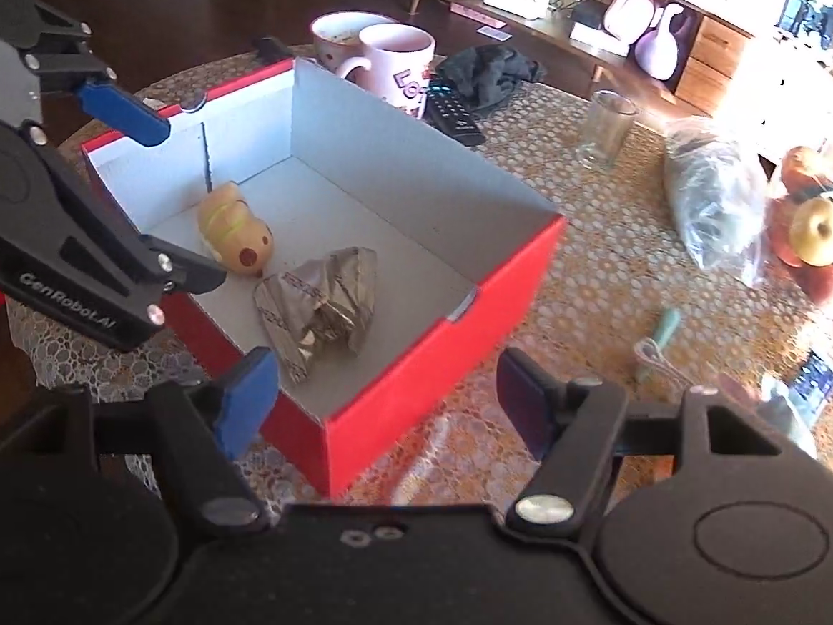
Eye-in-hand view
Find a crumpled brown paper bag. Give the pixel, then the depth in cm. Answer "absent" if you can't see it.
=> <323, 303>, 34.0cm
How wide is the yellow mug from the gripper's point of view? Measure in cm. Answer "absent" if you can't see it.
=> absent
